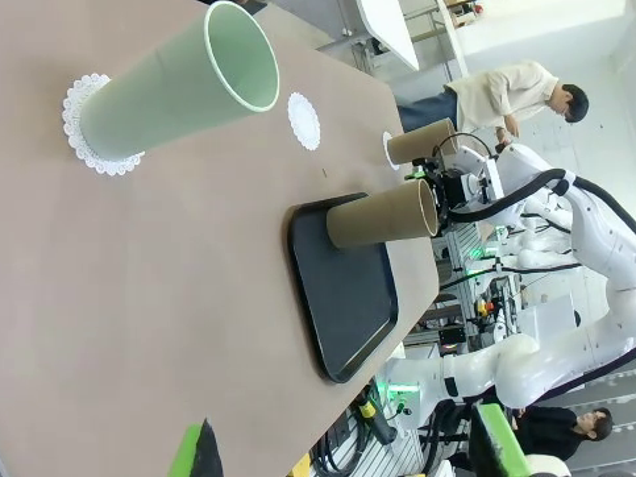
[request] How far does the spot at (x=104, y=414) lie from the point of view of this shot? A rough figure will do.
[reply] 33 cm.
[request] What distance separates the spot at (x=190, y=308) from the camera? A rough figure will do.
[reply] 45 cm.
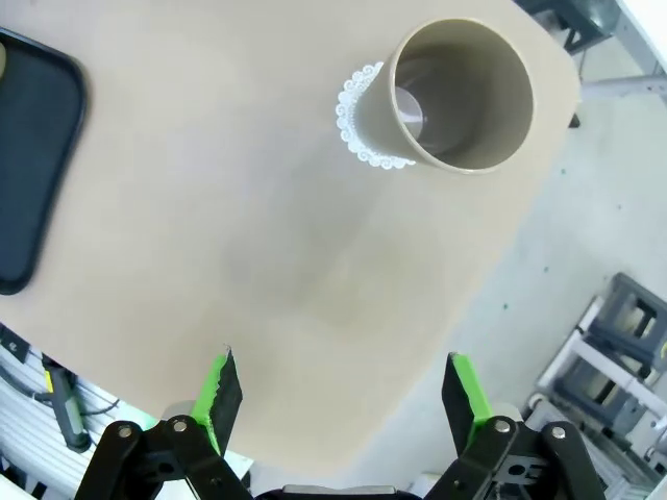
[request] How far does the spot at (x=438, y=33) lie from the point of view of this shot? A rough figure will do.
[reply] 18 cm.
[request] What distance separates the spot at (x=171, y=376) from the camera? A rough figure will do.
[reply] 36 cm.
